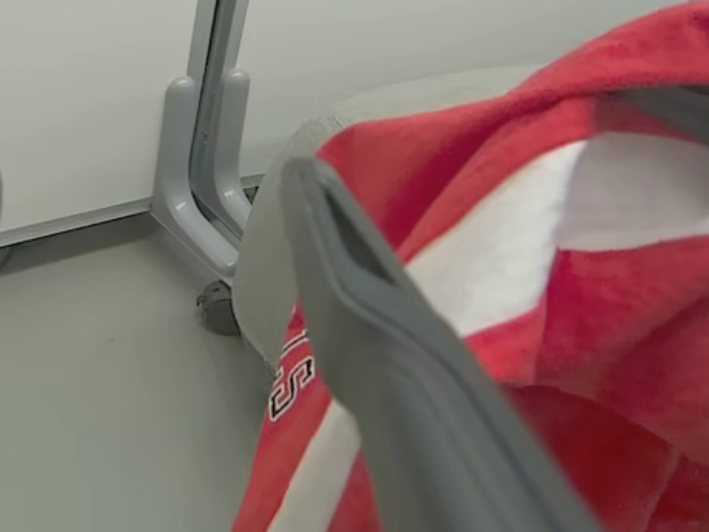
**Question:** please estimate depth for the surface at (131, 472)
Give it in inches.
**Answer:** The surface at (131, 472) sits about 27.3 in away.

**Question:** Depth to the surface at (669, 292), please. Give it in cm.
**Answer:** I'd estimate 17.4 cm.

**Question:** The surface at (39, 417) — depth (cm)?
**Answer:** 70.3 cm from the camera.

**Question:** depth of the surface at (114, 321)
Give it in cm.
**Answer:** The camera is 83.3 cm from the surface at (114, 321).

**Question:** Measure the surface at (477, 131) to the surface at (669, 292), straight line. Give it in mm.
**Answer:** Just about 51 mm.

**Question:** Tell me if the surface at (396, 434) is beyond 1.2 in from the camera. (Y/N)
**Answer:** Y

